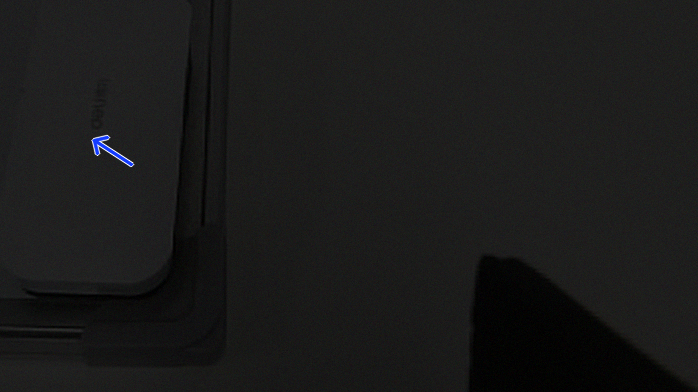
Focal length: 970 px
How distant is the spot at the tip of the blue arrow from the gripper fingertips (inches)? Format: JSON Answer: {"answer_in": 9.7}
